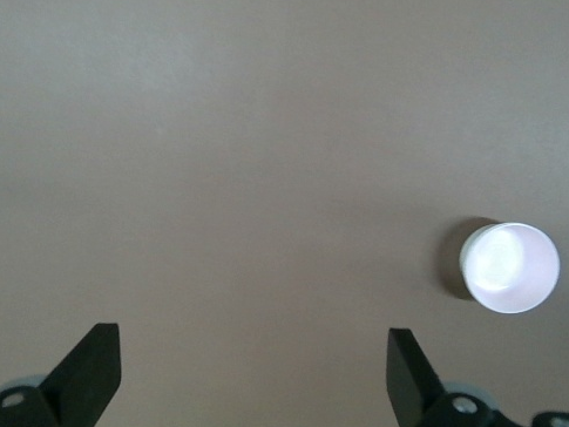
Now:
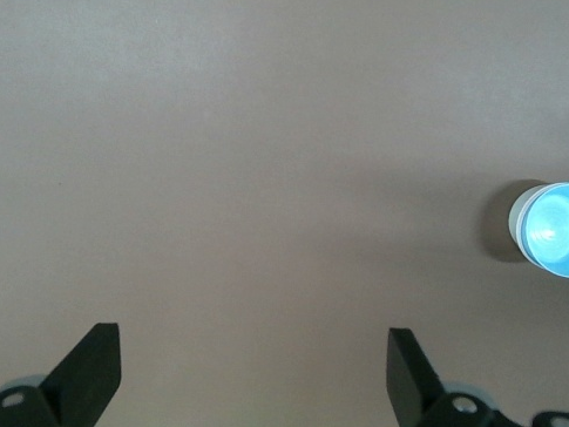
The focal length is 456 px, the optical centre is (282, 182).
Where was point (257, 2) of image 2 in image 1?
[219, 22]
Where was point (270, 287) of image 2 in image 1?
[213, 305]
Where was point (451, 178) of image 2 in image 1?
[400, 209]
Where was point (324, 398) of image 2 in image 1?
[261, 422]
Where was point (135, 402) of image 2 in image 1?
hidden
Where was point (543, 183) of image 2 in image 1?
[494, 222]
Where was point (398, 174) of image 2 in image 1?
[348, 200]
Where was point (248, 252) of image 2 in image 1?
[193, 267]
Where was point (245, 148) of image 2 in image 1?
[198, 163]
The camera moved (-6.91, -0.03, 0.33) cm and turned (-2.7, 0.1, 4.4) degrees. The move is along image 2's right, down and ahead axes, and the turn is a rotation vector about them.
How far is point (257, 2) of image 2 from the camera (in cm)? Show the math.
Same point in image 1: (219, 22)
Lens distortion: small
With the camera's turn undone = (219, 22) rotated by (2.7, -0.1, -4.4) degrees = (204, 3)
Shift in x = 204 − 257 = -53 px
Pixels from centre = 204 − 282 = -78 px
Depth = (focal length × move right − pixels from centre × move ahead) ÷ shift = (456 × (-6.91) − (-78) × 0.33) ÷ (-53) = (-3150.96 − (-25.74)) ÷ (-53) = -3125.22 ÷ (-53) = 59.0 cm
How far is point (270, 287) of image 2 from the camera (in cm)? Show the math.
Same point in image 1: (213, 305)
Lens distortion: small
With the camera's turn undone = (213, 305) rotated by (2.7, -0.1, -4.4) degrees = (222, 287)
Shift in x = 222 − 270 = -48 px
Pixels from centre = 222 − 282 = -60 px
Depth = (focal length × move right − pixels from centre × move ahead) ÷ shift = (456 × (-6.91) − (-60) × 0.33) ÷ (-48) = (-3150.96 − (-19.8)) ÷ (-48) = -3131.16 ÷ (-48) = 65.2 cm
